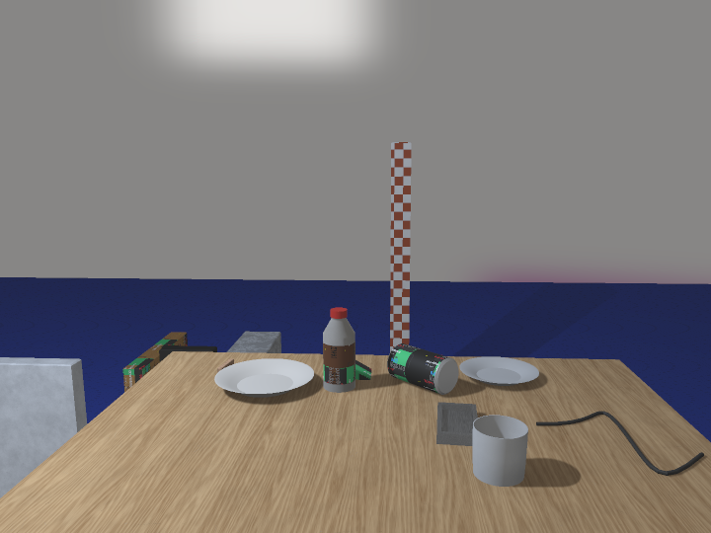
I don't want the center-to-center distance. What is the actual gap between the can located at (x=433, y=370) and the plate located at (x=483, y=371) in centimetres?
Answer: 3 cm
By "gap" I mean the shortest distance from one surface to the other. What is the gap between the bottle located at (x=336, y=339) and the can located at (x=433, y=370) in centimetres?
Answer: 6 cm
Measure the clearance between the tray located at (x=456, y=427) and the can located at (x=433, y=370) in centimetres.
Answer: 5 cm
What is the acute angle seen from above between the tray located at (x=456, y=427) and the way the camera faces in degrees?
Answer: 9°
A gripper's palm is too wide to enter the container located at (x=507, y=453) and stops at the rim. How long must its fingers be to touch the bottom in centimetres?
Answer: 6 cm
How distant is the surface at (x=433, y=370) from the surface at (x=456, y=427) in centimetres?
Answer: 14 cm
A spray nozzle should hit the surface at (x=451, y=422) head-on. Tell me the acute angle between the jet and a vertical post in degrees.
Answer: 0°
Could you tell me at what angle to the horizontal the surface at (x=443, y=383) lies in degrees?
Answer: 90°
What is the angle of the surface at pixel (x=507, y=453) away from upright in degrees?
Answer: 1°
